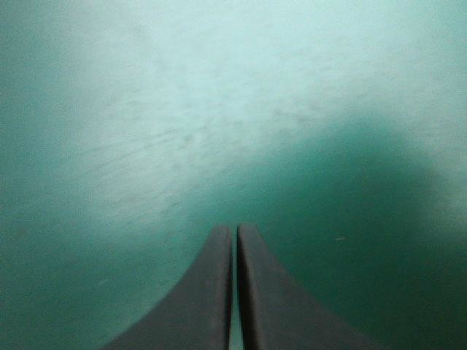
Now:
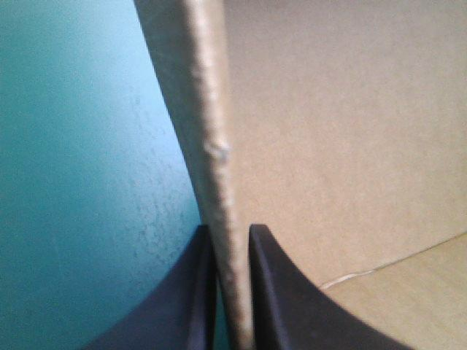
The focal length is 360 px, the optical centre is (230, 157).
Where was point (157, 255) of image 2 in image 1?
[210, 179]
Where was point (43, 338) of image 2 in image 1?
[50, 268]
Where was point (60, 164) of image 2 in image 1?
[87, 35]
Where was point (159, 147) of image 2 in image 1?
[219, 43]
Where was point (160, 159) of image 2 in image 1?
[220, 59]
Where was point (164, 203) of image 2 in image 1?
[222, 116]
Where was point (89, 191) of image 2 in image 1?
[126, 80]
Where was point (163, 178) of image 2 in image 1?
[222, 83]
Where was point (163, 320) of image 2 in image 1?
on the gripper
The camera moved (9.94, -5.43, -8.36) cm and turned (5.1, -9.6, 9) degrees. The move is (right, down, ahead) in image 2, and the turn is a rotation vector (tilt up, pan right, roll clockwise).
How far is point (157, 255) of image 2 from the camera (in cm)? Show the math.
In image 1: (210, 179)
Lens distortion: small
Corrected for the turn = (210, 179) rotated by (-5.1, 9.6, -9) degrees = (277, 210)
Parallax in x = 277 - 157 = 120 px
Pixels from centre = 277 - 230 = 47 px
Depth = (focal length * move right - pixels from centre * move ahead) / parallax = (360 * 9.94 - 47 * (-8.36)) / 120 = (3578.4 - (-392.92)) / 120 = 3971.32 / 120 = 33.1 cm
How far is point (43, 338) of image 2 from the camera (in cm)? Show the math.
In image 1: (50, 268)
Lens distortion: small
Corrected for the turn = (50, 268) rotated by (-5.1, 9.6, -9) degrees = (136, 318)
Parallax in x = 136 - 43 = 93 px
Pixels from centre = 136 - 230 = -94 px
Depth = (focal length * move right - pixels from centre * move ahead) / parallax = (360 * 9.94 - (-94) * (-8.36)) / 93 = (3578.4 - 785.84) / 93 = 2792.56 / 93 = 30.0 cm
